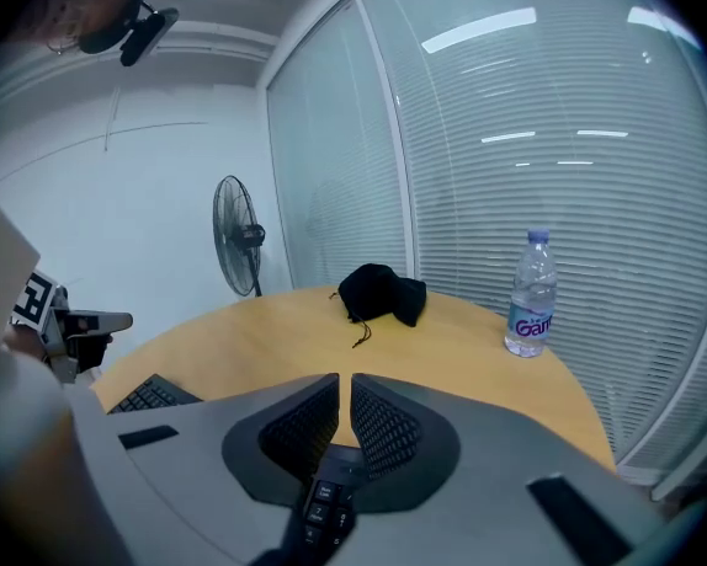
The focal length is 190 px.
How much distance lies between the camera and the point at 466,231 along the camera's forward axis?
0.510 m

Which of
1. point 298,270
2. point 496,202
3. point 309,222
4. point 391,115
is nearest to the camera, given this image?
point 496,202

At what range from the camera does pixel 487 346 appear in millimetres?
257

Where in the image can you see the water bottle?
(529, 295)

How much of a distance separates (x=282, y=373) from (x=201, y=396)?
0.138 metres

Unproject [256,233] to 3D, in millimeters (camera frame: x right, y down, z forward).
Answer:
(-609, -312, 1074)

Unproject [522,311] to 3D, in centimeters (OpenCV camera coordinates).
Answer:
(24.7, 4.4, 21.7)

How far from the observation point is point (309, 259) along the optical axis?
1.173 m

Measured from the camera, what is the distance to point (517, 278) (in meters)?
0.222

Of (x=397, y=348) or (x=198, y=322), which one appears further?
(x=198, y=322)

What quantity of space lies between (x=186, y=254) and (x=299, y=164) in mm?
961

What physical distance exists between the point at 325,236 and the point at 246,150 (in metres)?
1.035

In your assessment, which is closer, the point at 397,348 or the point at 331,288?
the point at 397,348

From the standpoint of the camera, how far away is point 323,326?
41.3 centimetres

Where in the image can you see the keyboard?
(323, 506)

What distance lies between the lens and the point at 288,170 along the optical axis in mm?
1084

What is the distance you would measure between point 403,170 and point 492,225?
353 mm

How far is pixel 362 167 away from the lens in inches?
27.82

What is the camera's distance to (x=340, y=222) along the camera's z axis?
88.7 centimetres
